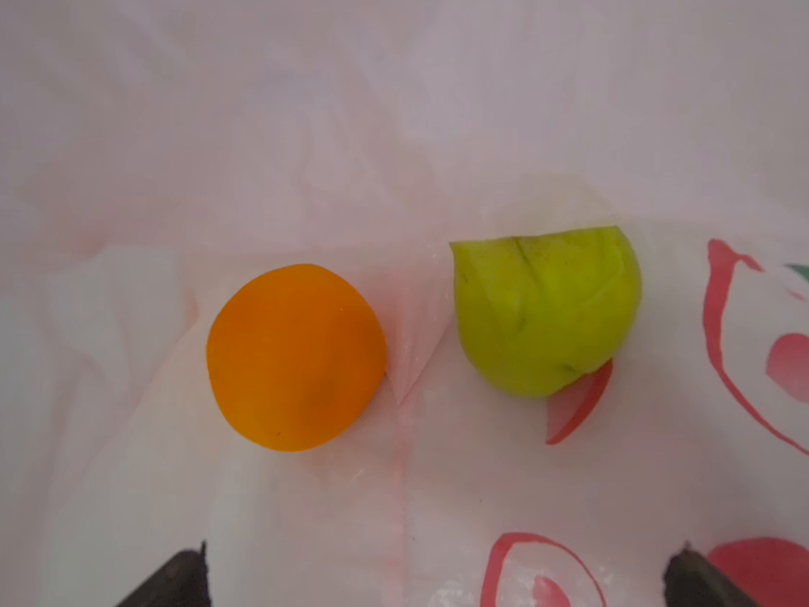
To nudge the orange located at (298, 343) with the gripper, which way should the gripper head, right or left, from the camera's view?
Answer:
left
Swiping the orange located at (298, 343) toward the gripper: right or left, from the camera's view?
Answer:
right
